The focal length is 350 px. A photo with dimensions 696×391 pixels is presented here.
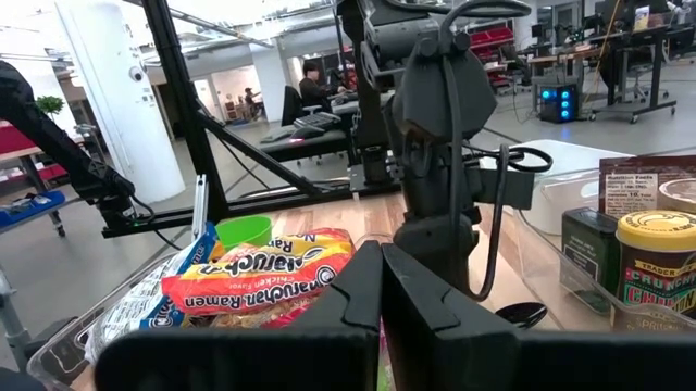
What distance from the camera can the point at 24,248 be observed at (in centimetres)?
364.7

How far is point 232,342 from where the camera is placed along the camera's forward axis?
0.114 ft

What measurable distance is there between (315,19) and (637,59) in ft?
13.518

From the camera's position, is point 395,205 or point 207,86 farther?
point 207,86

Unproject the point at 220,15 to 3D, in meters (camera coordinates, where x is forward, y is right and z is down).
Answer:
(4.762, -1.740, -2.481)

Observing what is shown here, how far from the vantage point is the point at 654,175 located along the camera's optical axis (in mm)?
337

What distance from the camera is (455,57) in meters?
0.244

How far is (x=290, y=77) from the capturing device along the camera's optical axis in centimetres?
508.8

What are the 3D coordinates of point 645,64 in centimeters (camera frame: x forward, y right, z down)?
(424.0, 358.7, -162.2)

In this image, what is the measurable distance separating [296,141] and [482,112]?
108.7 cm

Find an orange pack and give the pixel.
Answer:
(262, 276)

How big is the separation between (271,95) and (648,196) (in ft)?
16.707

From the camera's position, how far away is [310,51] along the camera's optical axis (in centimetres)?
505.3

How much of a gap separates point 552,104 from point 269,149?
4.539m

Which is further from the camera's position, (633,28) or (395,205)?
(633,28)

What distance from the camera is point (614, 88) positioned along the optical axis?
4479mm

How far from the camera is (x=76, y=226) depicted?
403.2 cm

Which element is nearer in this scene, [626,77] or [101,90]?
[101,90]
